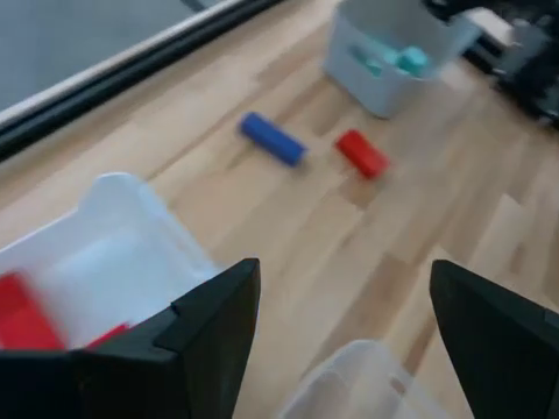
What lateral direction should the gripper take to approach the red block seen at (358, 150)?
Right.
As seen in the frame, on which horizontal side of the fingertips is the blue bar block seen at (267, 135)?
Left.
